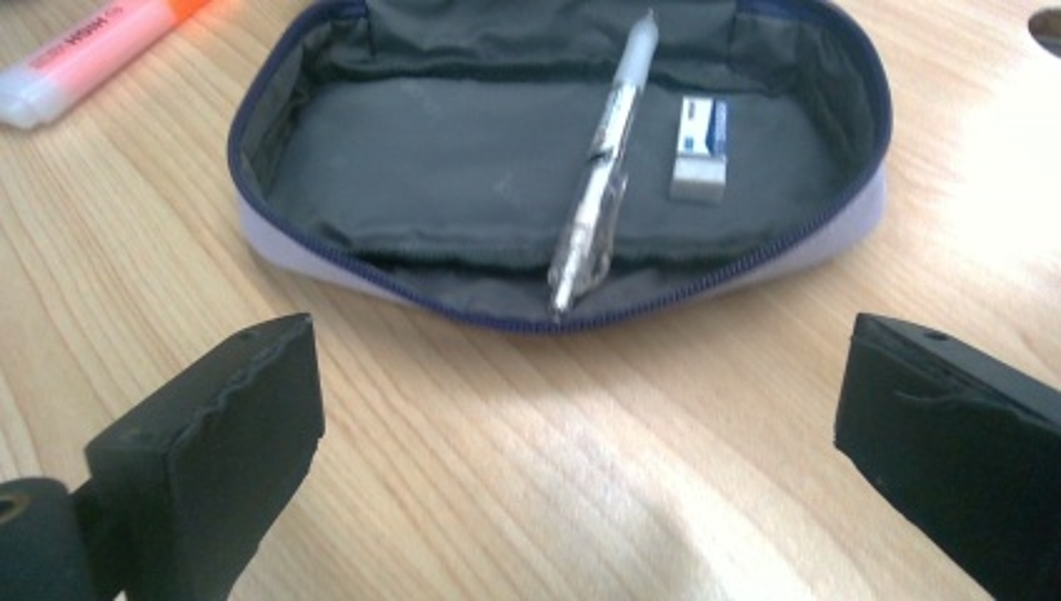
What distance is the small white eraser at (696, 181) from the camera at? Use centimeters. 18.2
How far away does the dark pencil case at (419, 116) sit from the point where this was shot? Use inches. 8.2
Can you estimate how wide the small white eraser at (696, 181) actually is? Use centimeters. 1.6
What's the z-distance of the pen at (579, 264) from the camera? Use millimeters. 158
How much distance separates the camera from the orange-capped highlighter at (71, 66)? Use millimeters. 217
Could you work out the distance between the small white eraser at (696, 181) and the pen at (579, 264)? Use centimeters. 5.7
